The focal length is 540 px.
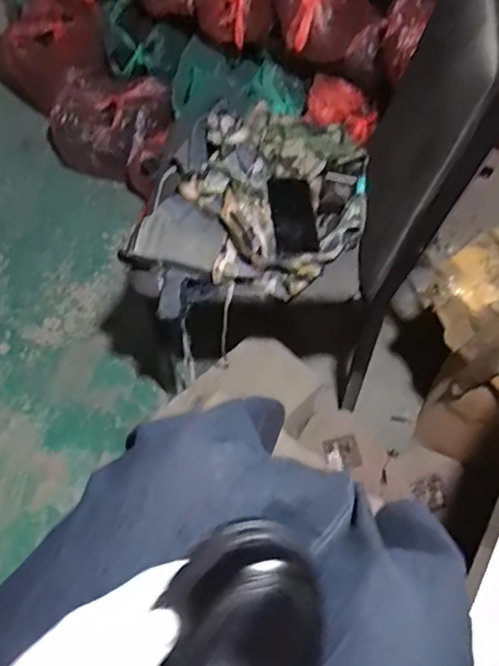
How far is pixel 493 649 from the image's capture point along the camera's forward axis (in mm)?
456

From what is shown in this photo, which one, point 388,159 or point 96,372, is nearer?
point 388,159

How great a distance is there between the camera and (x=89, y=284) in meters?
1.509

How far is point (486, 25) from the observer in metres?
0.728

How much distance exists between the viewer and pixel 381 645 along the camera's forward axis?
337 mm

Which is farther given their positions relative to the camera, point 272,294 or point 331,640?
point 272,294

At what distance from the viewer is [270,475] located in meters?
0.400

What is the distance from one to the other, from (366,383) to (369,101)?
669mm

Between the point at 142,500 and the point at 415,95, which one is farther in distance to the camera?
the point at 415,95

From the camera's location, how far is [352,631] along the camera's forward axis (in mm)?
349

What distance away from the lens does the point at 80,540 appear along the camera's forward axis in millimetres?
374

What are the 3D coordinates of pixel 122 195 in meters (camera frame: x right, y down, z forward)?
(-0.366, -0.371, 1.598)

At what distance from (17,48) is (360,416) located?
1.401 metres

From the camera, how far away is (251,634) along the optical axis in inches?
10.48

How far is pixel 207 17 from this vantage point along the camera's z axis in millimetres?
1462

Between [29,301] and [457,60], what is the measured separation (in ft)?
3.617

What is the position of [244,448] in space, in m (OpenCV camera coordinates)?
(-0.004, 0.090, 0.400)

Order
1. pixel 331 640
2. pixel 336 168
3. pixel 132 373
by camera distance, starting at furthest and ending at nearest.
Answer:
pixel 132 373
pixel 336 168
pixel 331 640

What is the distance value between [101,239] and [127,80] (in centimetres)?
45.3

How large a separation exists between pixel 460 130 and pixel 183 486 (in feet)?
1.975

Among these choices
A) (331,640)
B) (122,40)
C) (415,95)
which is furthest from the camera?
(122,40)

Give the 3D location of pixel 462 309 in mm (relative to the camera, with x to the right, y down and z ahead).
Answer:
(378, -30, 1008)

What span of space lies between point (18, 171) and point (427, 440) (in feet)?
4.308
